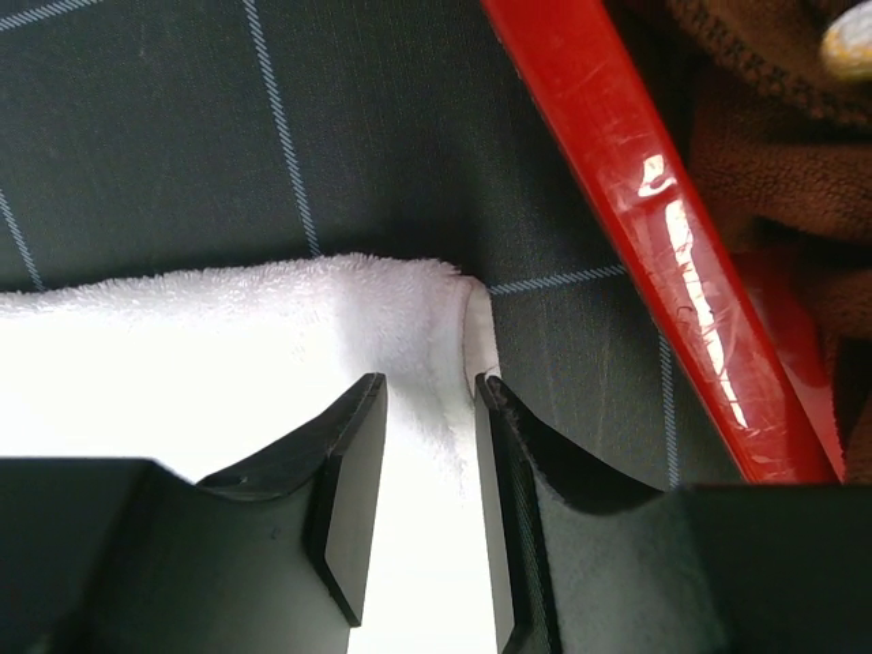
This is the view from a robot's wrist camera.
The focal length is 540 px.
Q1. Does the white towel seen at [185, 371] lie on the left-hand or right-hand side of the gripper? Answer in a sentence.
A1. The side of the gripper that the white towel seen at [185, 371] is on is the left.

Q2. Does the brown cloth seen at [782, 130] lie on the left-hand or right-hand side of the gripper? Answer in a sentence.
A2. The side of the gripper that the brown cloth seen at [782, 130] is on is the right.

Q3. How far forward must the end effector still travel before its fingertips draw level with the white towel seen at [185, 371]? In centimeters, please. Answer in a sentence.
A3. In the pointing direction, the distance still to close between the jaws and the white towel seen at [185, 371] is 1.7 cm.

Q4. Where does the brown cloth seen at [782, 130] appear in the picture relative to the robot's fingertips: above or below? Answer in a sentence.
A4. The brown cloth seen at [782, 130] appears above the robot's fingertips in the picture.

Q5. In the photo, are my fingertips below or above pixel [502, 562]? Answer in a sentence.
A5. In the photo, the fingertips are above pixel [502, 562].

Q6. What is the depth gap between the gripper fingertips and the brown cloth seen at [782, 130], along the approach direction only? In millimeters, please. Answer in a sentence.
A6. In the pointing direction, the distance still to close between the jaws and the brown cloth seen at [782, 130] is 9 mm.

